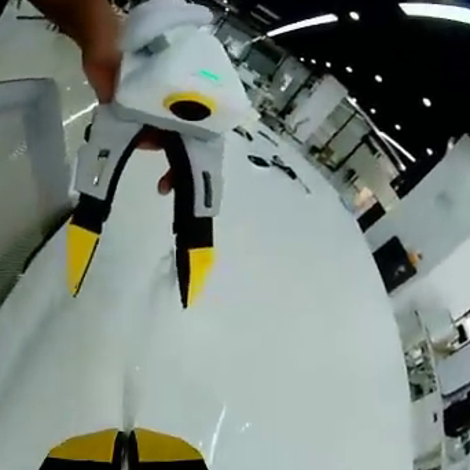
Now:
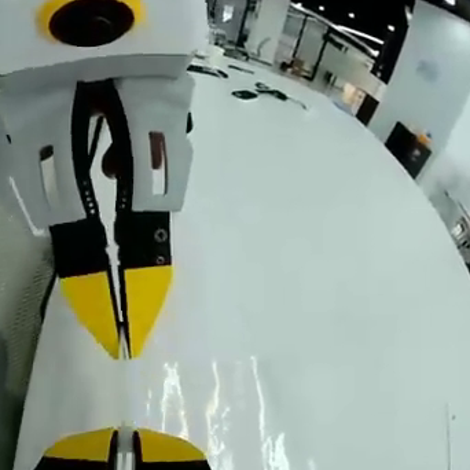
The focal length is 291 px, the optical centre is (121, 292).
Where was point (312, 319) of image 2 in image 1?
[238, 353]
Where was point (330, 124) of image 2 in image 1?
[328, 215]
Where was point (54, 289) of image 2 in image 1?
[43, 248]
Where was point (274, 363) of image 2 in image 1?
[193, 371]
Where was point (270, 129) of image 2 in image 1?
[266, 198]
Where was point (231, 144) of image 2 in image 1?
[226, 198]
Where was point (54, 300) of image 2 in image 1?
[40, 256]
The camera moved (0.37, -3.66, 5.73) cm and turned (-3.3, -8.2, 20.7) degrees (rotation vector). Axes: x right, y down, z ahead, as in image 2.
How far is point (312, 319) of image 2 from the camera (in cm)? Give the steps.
In image 1: (238, 353)
Lens distortion: too large to triangulate
Depth by eye ≈ 26.3 cm
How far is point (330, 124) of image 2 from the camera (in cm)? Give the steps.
In image 1: (328, 215)
Lens distortion: too large to triangulate
Depth by eye ≈ 69.6 cm
